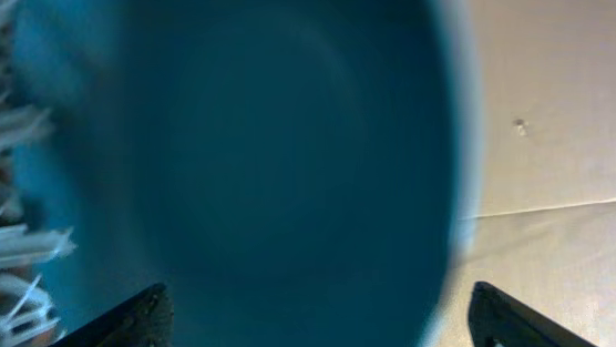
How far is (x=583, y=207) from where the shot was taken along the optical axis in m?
0.44

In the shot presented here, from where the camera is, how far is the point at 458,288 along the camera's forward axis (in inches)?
19.66

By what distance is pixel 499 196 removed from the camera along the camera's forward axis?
474mm

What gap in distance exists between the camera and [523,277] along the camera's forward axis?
0.47m

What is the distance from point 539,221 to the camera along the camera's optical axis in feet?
1.50

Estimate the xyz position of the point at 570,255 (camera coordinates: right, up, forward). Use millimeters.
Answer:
(333, -104, 446)

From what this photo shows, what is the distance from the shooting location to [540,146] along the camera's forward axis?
45.2 cm

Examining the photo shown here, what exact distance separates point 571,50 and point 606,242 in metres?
0.24

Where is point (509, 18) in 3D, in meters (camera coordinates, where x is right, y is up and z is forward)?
(0.257, 0.198, 0.456)

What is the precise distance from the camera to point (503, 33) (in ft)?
1.51

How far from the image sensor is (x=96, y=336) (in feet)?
0.23

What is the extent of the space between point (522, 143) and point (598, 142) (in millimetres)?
82

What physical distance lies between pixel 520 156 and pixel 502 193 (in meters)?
0.05

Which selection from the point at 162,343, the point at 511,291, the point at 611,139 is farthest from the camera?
the point at 511,291

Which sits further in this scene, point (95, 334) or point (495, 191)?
point (495, 191)

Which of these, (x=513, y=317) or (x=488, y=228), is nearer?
(x=513, y=317)

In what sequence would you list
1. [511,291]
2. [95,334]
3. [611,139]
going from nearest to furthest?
[95,334] → [611,139] → [511,291]

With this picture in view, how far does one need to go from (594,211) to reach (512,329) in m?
0.48

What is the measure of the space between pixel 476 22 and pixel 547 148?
0.610 ft

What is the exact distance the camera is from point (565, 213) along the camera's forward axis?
1.463 feet

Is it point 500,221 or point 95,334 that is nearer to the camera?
point 95,334

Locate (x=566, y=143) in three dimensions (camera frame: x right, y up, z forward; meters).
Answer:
(0.322, 0.037, 0.441)

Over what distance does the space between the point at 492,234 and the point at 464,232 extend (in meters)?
0.04
